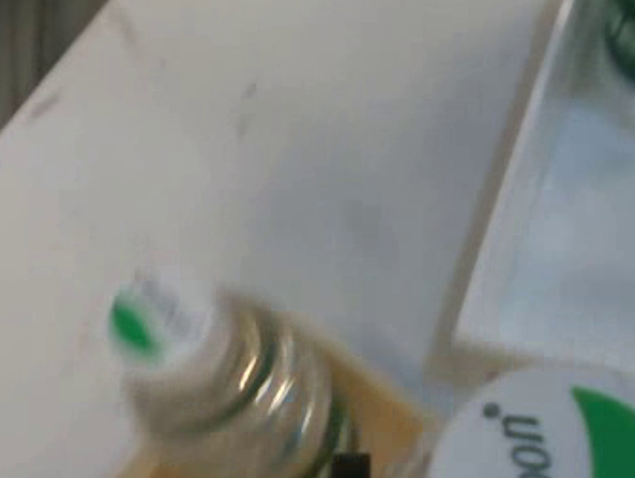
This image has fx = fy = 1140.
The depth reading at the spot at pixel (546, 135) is four hundred fifty-seven millimetres.
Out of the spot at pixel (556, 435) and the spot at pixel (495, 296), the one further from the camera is the spot at pixel (495, 296).
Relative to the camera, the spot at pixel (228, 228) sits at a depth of five hundred six millimetres.
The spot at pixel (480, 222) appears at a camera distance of four hundred eighty-three millimetres.
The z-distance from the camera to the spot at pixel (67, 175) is five hundred thirty-three millimetres.
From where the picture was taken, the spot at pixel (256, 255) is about four hundred ninety-eight millimetres away.
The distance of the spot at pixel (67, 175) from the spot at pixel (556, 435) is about four hundred fourteen millimetres.
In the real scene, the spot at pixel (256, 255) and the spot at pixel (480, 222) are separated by ninety-seven millimetres, point to point.
